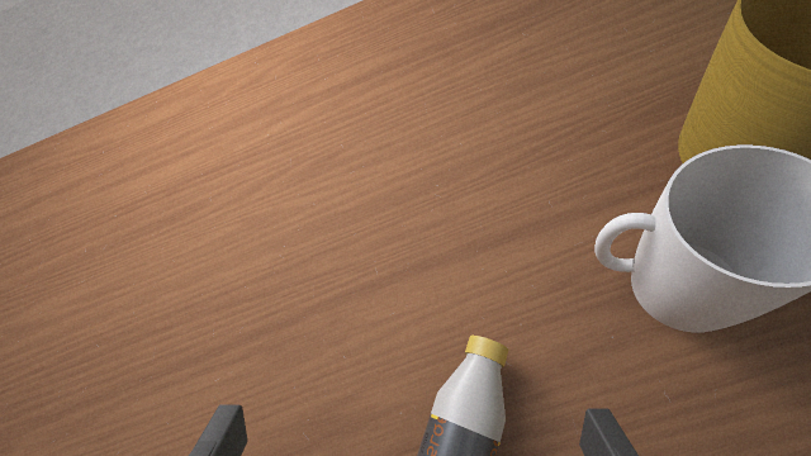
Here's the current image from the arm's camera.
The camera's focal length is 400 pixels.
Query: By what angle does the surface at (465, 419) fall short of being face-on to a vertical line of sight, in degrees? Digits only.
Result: 6
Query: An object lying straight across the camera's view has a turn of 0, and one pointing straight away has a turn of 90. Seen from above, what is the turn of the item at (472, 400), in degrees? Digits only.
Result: 68
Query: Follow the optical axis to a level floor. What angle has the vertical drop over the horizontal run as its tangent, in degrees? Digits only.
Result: 58
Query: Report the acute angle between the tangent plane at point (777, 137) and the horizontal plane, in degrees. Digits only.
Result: 88
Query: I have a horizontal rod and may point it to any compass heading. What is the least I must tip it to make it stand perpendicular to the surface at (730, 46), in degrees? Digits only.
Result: 1
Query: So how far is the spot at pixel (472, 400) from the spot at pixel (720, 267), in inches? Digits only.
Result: 6.4
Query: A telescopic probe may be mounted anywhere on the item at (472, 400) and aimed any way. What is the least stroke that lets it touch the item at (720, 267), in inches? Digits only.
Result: 3.7
